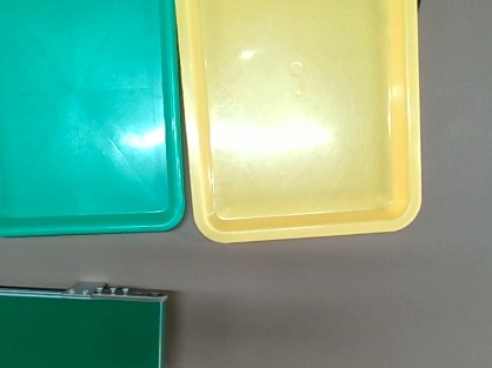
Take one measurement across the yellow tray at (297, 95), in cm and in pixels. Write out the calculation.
True size ≈ 26.5 cm
Edge pixels: (183, 99), (418, 95)
Size in the image = √((418 - 183)² + (99 - 95)²) = 235 px
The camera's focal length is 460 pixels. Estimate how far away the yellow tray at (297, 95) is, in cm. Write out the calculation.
Depth = focal length × true size / size in the image = 460 × 26.5 / 235 = 51.9 cm
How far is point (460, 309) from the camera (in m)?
0.571
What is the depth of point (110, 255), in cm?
56.4
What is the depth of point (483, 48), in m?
0.531
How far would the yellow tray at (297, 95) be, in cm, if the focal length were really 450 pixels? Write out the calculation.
Depth = focal length × true size / size in the image = 450 × 26.5 / 235 = 50.7 cm
